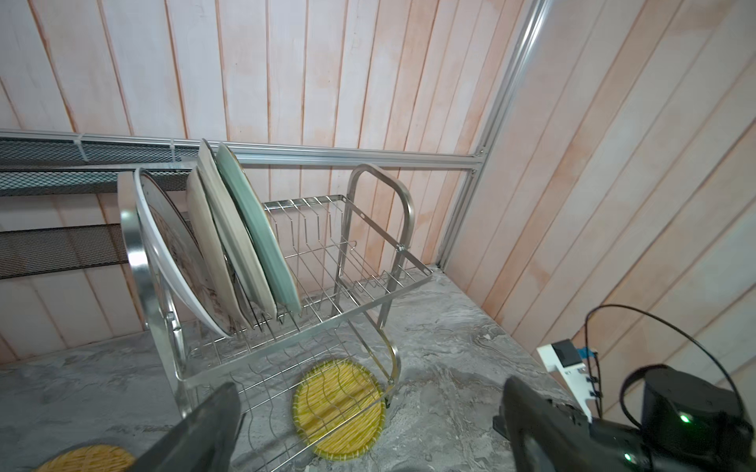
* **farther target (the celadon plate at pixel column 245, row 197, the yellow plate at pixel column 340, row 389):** yellow plate
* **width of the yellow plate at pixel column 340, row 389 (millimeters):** 168
